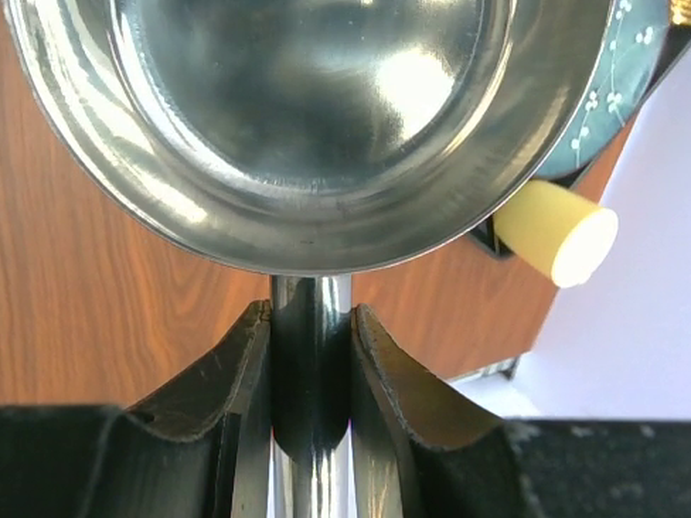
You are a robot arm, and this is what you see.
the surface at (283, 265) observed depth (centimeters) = 11.2
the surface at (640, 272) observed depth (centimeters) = 68.1
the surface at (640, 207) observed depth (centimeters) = 66.9
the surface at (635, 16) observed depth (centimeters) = 52.3
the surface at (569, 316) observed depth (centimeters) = 77.2
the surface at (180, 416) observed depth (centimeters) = 7.5
